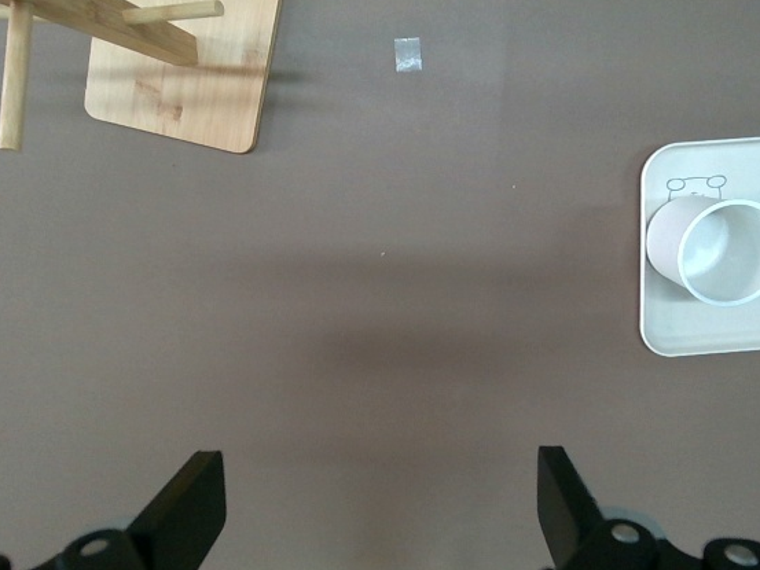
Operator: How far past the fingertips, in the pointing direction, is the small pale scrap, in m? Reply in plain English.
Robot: I'd say 0.359 meters.
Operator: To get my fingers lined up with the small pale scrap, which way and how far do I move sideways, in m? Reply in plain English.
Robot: Looks like 0.001 meters to the right.
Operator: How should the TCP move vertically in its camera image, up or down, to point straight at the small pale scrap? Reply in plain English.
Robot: Up from the camera's view.
